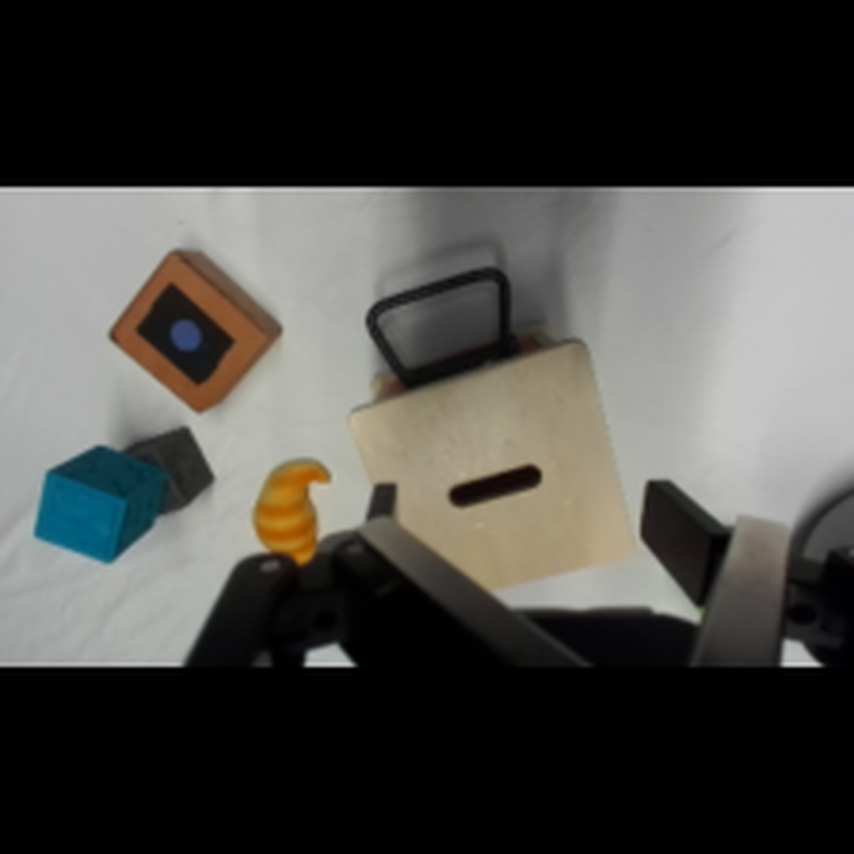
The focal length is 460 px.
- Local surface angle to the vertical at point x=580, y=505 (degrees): 89°
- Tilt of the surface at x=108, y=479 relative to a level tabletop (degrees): 82°
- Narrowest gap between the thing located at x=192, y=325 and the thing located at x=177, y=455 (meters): 0.040 metres
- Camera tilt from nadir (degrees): 18°
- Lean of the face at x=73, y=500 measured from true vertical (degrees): 89°
